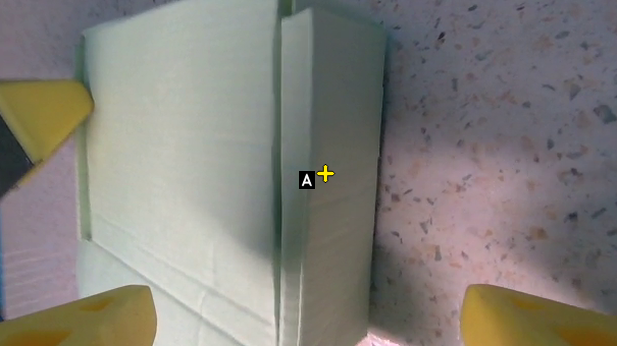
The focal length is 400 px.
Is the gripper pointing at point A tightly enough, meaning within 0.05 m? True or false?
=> true
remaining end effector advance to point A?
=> About 0.020 m, forward only.
